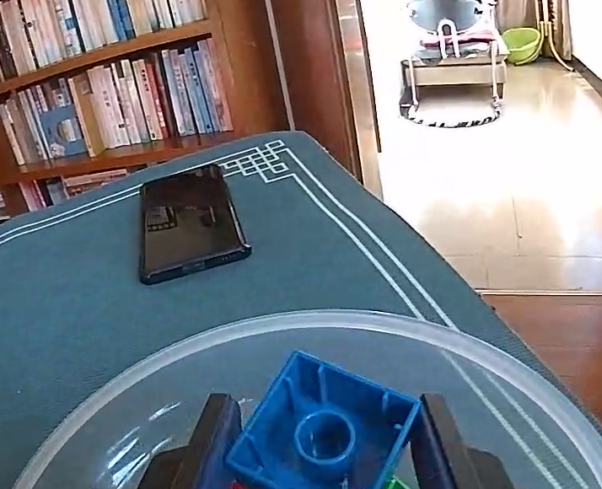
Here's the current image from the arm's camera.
quick q: the surface at [169, 81] farther from cam than the surface at [5, 394]? Write 1 for yes and 0 for no. 1
Compute the depth of the surface at [37, 359] in camera coordinates. (Unit: inches) Roughly is fine. 11 inches.
How far does the surface at [596, 125] lie from the point of view of this shot, in inches? Roughly is fine. 99 inches.
I need to know: is the surface at [293, 169] nearer the camera than the surface at [64, 158] is? Write 1 for yes and 0 for no. 1
What's the distance to the surface at [309, 437] from the camera position, in inches? Roughly is fine. 4 inches.
